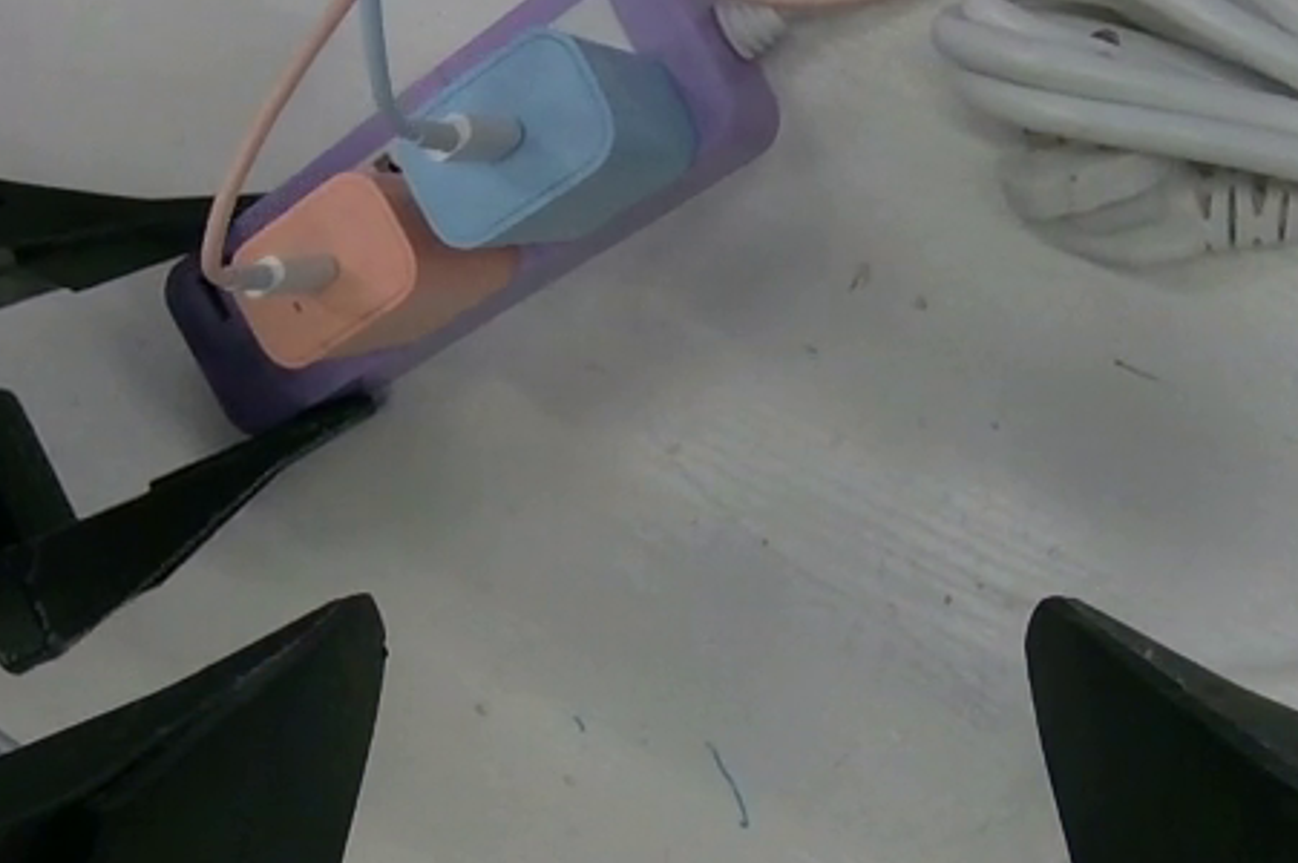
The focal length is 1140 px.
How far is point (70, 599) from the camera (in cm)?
21.1
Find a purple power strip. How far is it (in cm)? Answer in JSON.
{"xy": [669, 24], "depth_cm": 23.4}
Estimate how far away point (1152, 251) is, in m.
0.23
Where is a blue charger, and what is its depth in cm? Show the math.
Pixel: (611, 133)
Opposite edges: (490, 55), (597, 225)
Apparent span = √((597 - 490)² + (225 - 55)²) = 201 px
True span ≈ 3.6 cm
Depth = focal length × true span / apparent span = 1140 × 3.6 / 201 = 20.4 cm
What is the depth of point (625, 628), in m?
0.30
